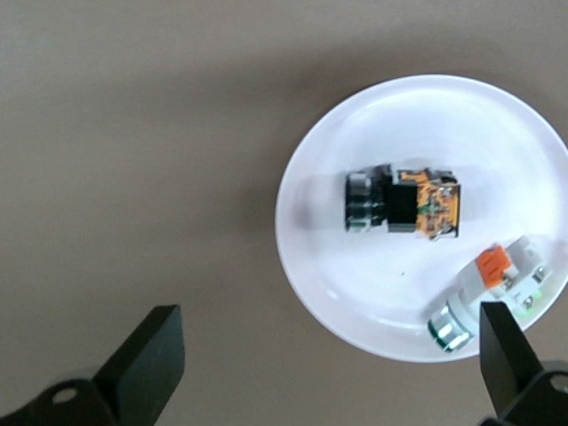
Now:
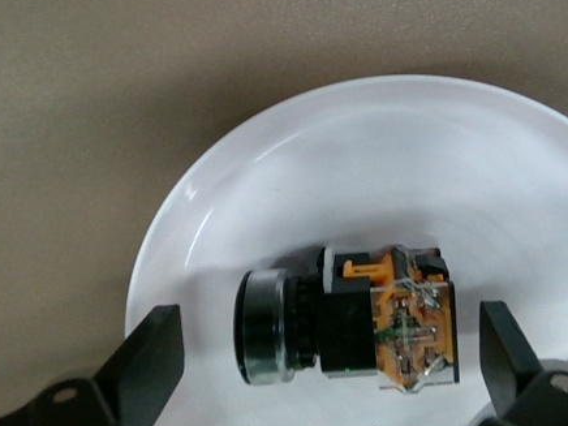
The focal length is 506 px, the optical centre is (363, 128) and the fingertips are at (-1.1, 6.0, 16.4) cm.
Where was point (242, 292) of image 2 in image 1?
[348, 183]
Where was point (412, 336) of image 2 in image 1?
[436, 211]
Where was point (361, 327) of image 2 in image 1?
[411, 204]
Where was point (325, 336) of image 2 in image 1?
[391, 207]
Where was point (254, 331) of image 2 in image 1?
[355, 204]
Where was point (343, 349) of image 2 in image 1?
[400, 215]
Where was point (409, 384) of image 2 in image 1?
[432, 237]
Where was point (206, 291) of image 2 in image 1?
[318, 185]
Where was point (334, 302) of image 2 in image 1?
[397, 189]
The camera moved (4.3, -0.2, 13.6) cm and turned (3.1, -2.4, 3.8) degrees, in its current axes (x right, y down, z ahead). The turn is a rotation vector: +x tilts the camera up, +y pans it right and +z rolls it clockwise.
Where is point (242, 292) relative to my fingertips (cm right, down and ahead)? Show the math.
Same point in image 1: (348, 183)
Lens distortion: small
Corrected for the turn = (348, 183) rotated by (-3.1, 2.4, -3.8) degrees = (374, 211)
Parallax in x = 374 - 242 = 132 px
Pixels from centre = 374 - 363 = 11 px
Depth = (focal length * move right - pixels from centre * move ahead) / parallax = (506 * 4.3 - 11 * 13.6) / 132 = (2175.8 - 149.6) / 132 = 2026.2 / 132 = 15.3 cm
Right of the camera = (x - centre x) * depth / focal length = (242 - 363) * 15.3 / 506 = -3.7 cm
Down from the camera = (y - centre y) * depth / focal length = (292 - 128) * 15.3 / 506 = 5.0 cm
From the fingertips = (right, down, depth) - fingertips = (-3.7, 5.0, 15.3) - (-1.1, 6.0, 16.4) = (-2.6, -1.0, -1.1) cm
Between the fingers? maybe
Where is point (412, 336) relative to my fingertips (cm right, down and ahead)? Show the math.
Same point in image 1: (436, 211)
Lens distortion: small
Corrected for the turn = (436, 211) rotated by (-3.1, 2.4, -3.8) degrees = (465, 234)
Parallax in y = 234 - 336 = -102 px
Pixels from centre = 234 - 128 = 106 px
Depth = (focal length * move down - pixels from centre * move ahead) / parallax = (506 * (-0.2) - 106 * 13.6) / (-102) = (-101.2 - 1441.6) / (-102) = -1542.8 / (-102) = 15.1 cm
Right of the camera = (x - centre x) * depth / focal length = (412 - 363) * 15.1 / 506 = 1.5 cm
Down from the camera = (y - centre y) * depth / focal length = (336 - 128) * 15.1 / 506 = 6.2 cm
From the fingertips = (right, down, depth) - fingertips = (1.5, 6.2, 15.1) - (-1.1, 6.0, 16.4) = (2.6, 0.2, -1.3) cm
Between the fingers? maybe
